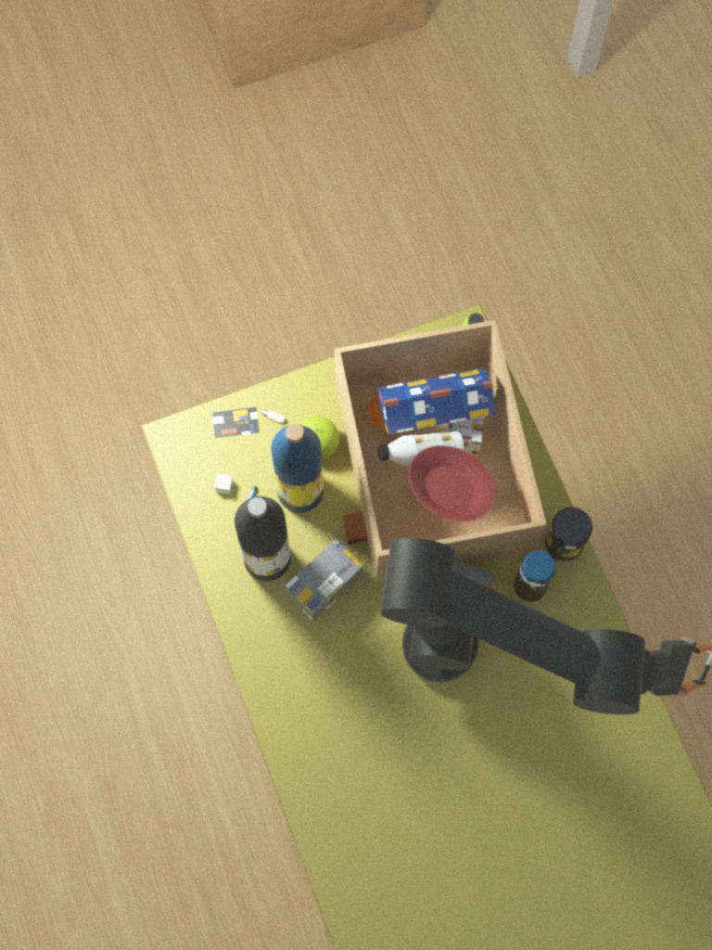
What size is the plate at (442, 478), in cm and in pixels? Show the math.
Actual size ≈ 16.3 cm
Endpoints: (410, 462), (493, 503)
Apparent size = √((493 − 410)² + (503 − 462)²) = 93 px
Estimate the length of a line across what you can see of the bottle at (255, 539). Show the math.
Actual size ≈ 8.4 cm
Endpoints: (238, 542), (287, 535)
Apparent size = √((287 − 238)² + (542 − 535)²) = 49 px
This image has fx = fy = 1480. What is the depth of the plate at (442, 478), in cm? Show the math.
Depth = focal length × actual size ÷ apparent size = 1480 × 16.3 ÷ 93 = 259.4 cm
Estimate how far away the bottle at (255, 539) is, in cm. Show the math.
Depth = focal length × actual size ÷ apparent size = 1480 × 8.4 ÷ 49 = 253.7 cm
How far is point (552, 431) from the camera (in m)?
3.713
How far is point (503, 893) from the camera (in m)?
2.539
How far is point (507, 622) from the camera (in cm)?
228.0
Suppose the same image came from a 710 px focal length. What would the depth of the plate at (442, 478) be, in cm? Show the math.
Depth = focal length × actual size ÷ apparent size = 710 × 16.3 ÷ 93 = 124.4 cm
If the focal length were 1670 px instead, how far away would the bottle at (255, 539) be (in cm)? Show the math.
Depth = focal length × actual size ÷ apparent size = 1670 × 8.4 ÷ 49 = 286.3 cm
